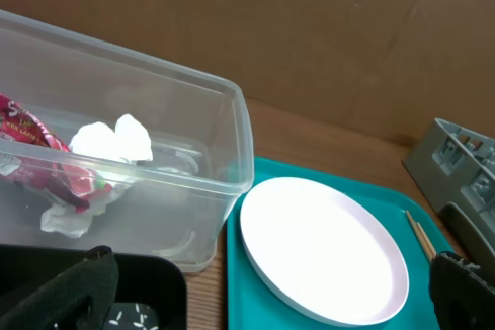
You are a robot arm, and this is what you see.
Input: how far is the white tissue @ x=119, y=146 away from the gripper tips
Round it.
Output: Approx. 27 centimetres
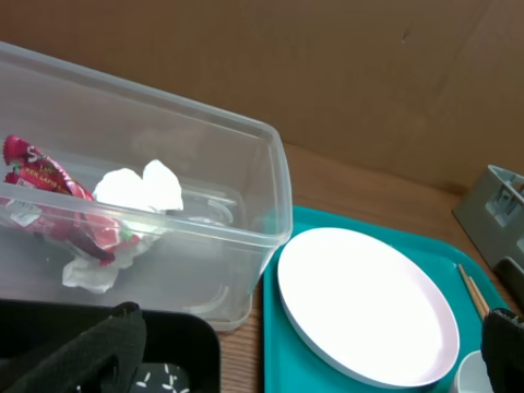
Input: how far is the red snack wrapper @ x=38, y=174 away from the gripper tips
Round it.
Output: Approx. 27 centimetres
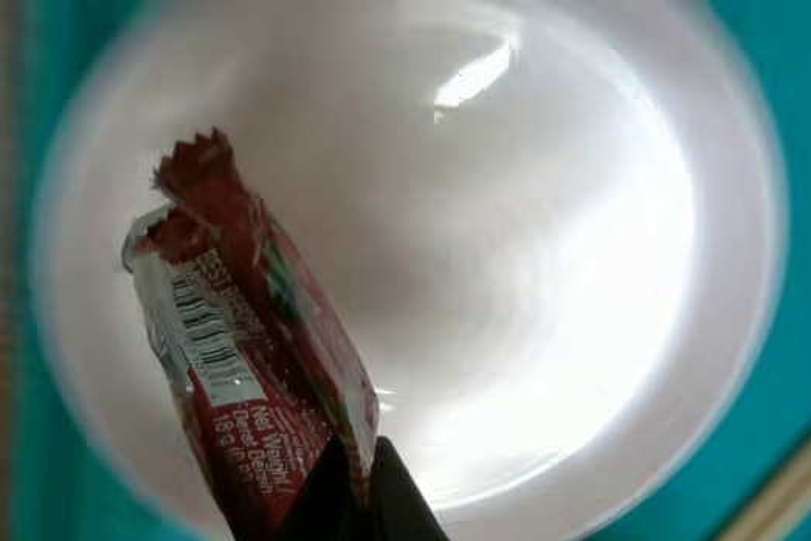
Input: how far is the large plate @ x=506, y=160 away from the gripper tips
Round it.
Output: Approx. 9 centimetres
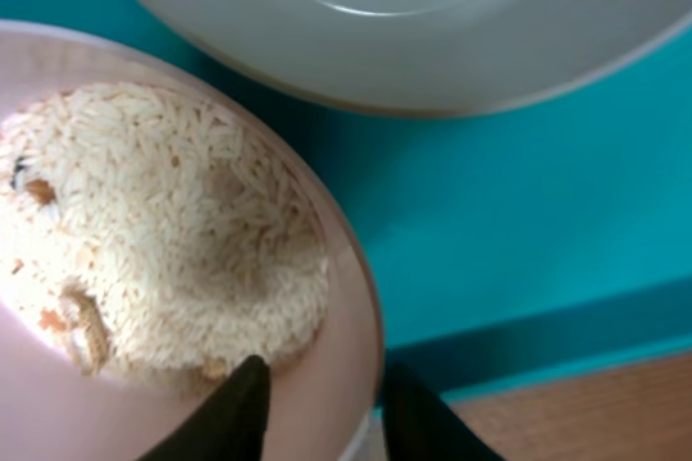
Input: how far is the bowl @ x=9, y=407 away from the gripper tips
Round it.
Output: Approx. 10 centimetres
